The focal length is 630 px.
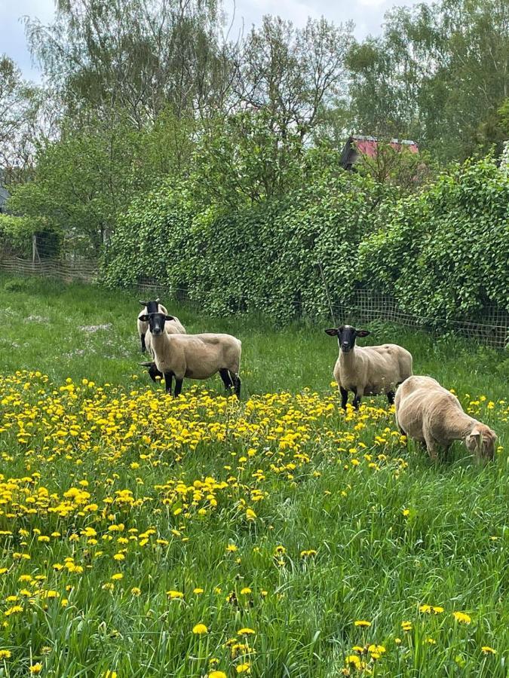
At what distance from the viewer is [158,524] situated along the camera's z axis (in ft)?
14.3

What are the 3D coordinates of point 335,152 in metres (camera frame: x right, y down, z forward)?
(2.31, -5.30, 17.84)

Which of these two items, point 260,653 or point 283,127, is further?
point 283,127

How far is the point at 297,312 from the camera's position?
53.1 feet

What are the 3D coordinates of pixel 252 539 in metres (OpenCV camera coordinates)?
(-0.01, 1.43, 4.46)

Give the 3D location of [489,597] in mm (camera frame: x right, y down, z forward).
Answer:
(1369, 1503, 3658)

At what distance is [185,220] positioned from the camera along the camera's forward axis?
65.7ft

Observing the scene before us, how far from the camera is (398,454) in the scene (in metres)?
6.43

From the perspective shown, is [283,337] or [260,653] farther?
[283,337]

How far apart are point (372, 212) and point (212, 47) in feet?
80.7

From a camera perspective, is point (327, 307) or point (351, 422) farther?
point (327, 307)

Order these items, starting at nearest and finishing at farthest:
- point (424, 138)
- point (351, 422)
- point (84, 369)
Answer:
1. point (351, 422)
2. point (84, 369)
3. point (424, 138)

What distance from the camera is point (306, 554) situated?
385cm

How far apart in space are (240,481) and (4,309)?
15.0m

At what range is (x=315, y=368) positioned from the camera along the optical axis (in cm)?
1133

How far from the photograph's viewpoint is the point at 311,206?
1616 centimetres

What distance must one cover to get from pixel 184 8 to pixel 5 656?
1518 inches

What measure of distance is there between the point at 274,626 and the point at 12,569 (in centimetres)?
149

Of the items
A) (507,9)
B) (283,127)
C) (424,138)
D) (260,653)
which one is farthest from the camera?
(424,138)

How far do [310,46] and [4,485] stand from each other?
1460 inches

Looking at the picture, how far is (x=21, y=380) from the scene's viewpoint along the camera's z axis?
974 cm

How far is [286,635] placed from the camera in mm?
2977

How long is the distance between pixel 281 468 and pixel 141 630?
2.60 meters
